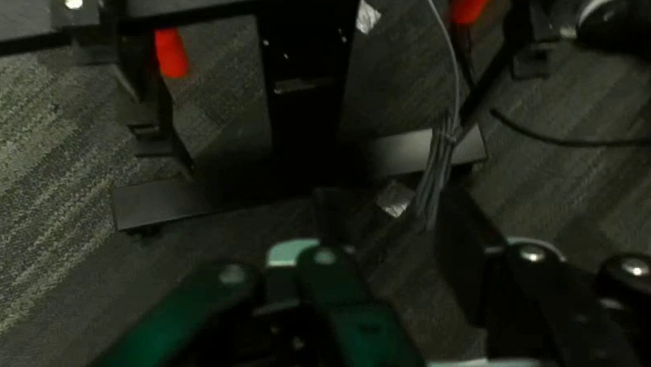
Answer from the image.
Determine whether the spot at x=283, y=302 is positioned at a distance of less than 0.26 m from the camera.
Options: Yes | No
Yes
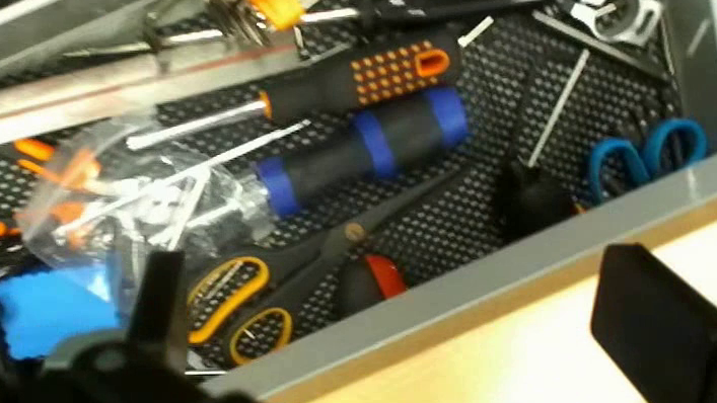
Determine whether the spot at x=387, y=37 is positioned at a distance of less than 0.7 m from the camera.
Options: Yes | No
Yes
